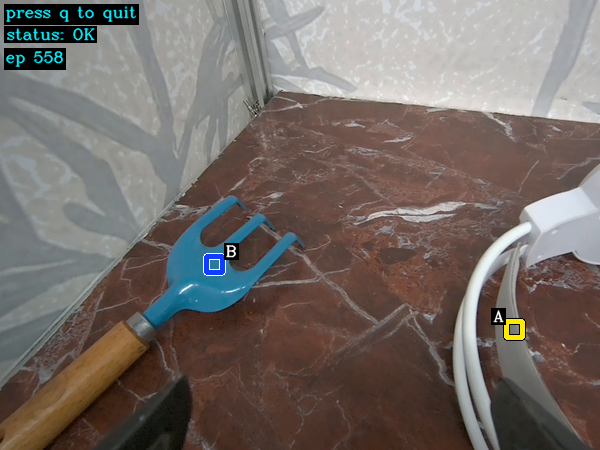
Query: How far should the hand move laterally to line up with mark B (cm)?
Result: left 8.1
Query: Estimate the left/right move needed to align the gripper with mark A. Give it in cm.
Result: right 9.0
